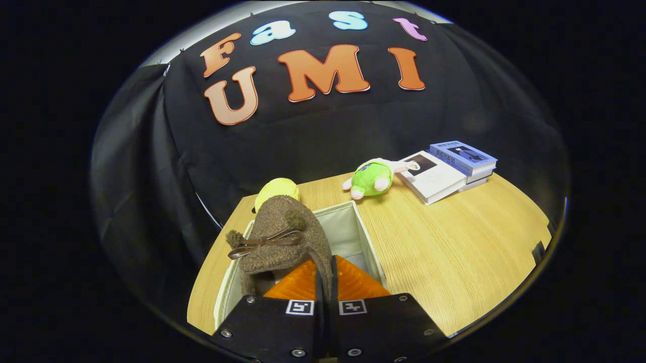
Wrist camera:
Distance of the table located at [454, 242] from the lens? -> ~0.271 metres
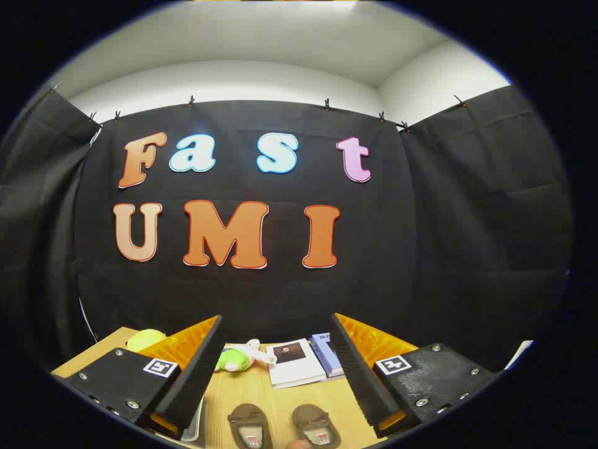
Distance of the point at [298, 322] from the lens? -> ~0.803 metres
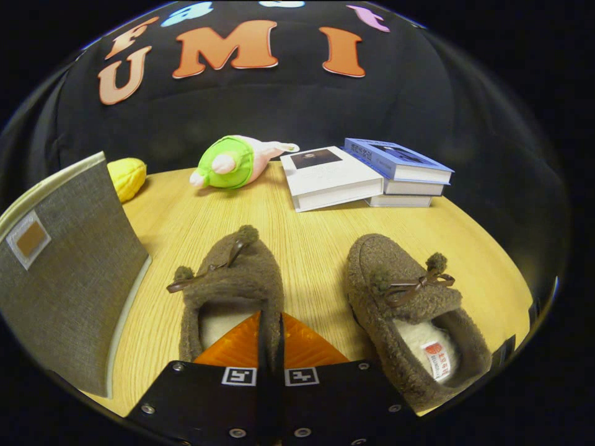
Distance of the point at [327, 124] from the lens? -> ~0.616 metres
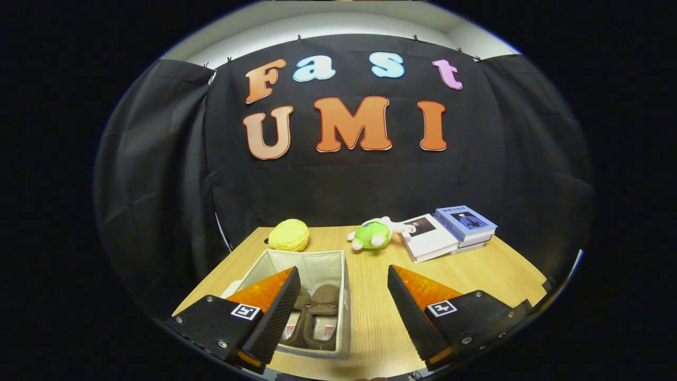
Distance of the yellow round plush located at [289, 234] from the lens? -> ~0.570 metres
